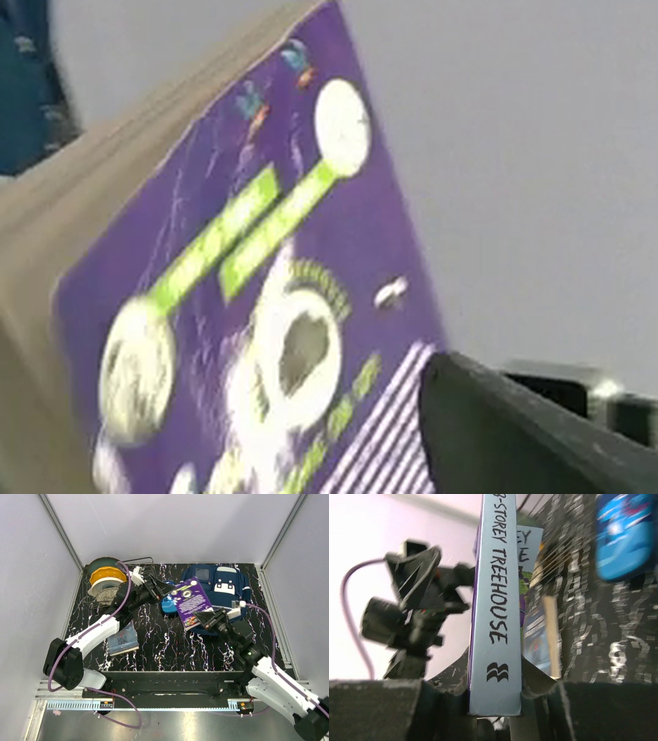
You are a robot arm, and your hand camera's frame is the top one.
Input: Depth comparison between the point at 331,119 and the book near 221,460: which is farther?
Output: the point at 331,119
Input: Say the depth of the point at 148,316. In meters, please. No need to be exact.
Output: 0.15 m
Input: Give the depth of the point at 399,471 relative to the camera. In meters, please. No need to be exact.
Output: 0.23 m
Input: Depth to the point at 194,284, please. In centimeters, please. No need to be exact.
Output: 17 cm
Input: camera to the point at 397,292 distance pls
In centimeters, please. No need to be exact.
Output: 23 cm
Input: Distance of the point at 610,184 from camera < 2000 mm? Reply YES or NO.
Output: YES
